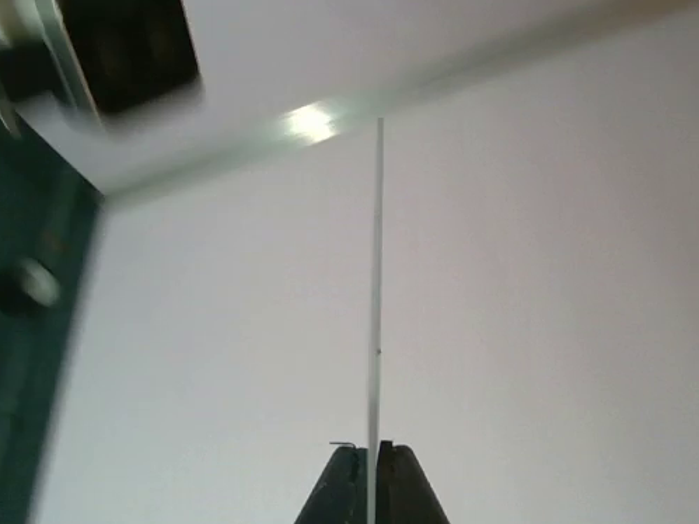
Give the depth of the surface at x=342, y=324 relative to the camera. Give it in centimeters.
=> 57.5 cm.
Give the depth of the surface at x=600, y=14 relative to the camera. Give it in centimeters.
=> 64.9 cm.
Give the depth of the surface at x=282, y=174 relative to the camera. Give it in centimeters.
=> 73.7 cm.
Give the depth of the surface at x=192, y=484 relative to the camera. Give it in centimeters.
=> 54.0 cm.
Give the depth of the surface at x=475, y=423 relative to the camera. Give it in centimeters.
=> 46.5 cm.
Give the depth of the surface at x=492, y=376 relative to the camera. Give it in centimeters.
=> 48.4 cm.
